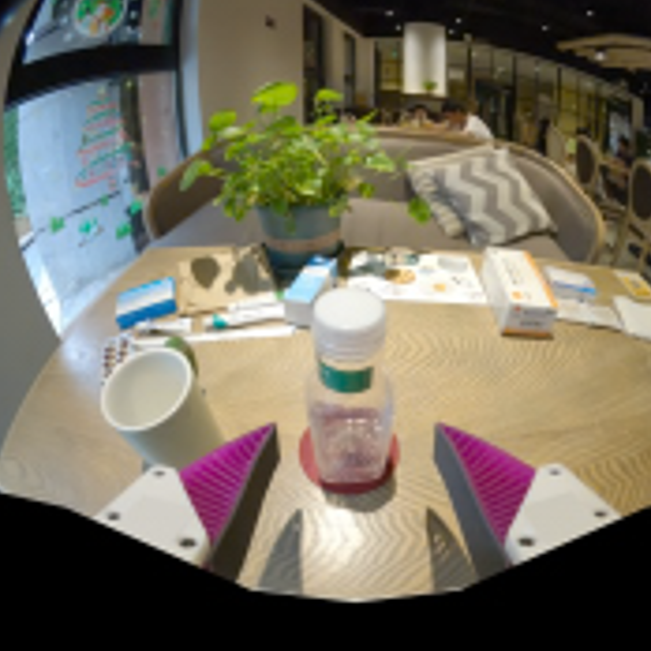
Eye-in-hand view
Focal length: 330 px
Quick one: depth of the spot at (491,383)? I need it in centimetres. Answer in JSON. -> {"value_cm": 32}
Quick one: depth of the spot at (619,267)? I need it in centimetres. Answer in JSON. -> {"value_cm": 188}
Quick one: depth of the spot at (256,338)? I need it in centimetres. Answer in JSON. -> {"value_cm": 41}
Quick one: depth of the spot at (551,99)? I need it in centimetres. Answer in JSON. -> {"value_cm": 374}
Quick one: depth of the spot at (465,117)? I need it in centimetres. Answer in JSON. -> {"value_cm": 210}
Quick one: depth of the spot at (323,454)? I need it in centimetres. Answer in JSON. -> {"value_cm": 22}
